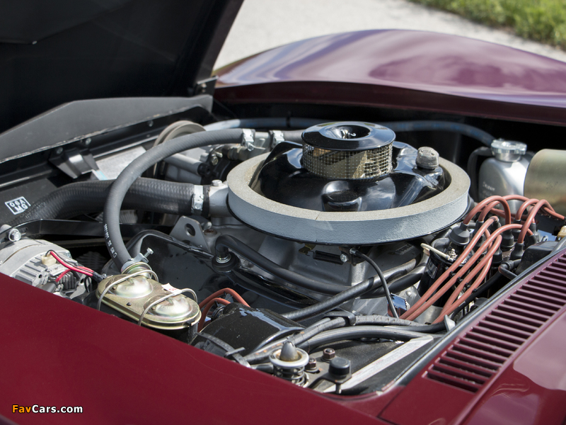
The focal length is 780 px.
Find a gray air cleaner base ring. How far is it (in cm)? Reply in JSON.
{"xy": [347, 222], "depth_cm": 128.6}
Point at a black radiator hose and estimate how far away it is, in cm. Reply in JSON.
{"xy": [100, 193], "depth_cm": 151.5}
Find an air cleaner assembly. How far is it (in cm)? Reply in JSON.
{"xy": [347, 188], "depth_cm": 137.7}
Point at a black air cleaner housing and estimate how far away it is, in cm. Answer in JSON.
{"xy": [347, 170], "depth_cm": 137.9}
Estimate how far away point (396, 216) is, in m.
1.296
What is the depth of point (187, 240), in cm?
152.9
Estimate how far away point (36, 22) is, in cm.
148.8
